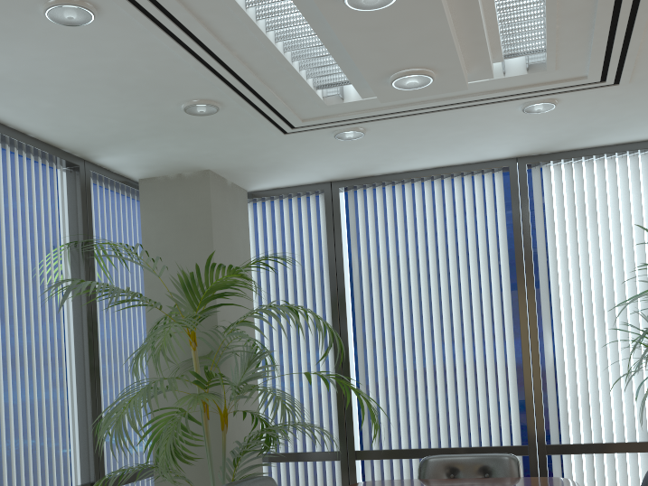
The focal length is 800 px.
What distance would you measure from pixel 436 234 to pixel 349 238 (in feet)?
2.42

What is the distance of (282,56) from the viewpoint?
4.14 m

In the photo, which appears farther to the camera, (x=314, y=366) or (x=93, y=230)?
(x=314, y=366)

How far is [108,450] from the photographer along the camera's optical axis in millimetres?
5771

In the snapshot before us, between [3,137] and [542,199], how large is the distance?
13.1 ft

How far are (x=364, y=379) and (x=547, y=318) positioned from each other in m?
1.55

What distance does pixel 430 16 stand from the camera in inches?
133

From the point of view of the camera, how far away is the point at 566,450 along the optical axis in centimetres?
600

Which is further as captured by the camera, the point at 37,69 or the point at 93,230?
the point at 93,230

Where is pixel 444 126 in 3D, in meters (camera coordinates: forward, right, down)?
(5.49, 0.80, -0.77)

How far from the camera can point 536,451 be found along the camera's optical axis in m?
6.04

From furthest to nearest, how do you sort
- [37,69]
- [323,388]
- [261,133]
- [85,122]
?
1. [323,388]
2. [261,133]
3. [85,122]
4. [37,69]

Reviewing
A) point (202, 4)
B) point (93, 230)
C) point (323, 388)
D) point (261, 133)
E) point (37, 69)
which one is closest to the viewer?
point (202, 4)

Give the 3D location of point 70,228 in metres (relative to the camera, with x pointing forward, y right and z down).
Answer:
(5.60, -1.77, -0.10)

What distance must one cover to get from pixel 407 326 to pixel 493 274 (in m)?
0.81

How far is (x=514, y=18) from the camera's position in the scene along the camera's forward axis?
13.0 ft

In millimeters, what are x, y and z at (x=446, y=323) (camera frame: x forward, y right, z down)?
(6485, 996, 660)

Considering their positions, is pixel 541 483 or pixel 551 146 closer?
pixel 541 483

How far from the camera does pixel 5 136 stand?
492cm

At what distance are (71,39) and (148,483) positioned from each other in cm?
380

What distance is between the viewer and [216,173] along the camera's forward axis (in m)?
6.32

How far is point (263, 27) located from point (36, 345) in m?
2.62

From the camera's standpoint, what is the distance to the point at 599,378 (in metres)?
6.14
